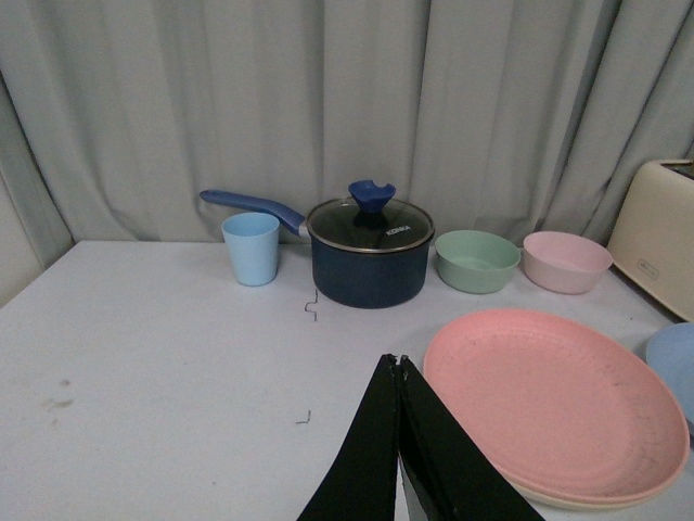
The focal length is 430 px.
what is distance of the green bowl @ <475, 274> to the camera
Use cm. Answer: 57.2 cm.
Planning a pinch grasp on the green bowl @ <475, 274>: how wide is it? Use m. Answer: Just about 0.112 m.
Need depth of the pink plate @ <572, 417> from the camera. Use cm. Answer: It's 40.5 cm away.
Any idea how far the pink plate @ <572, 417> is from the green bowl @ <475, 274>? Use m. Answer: It's about 0.218 m.
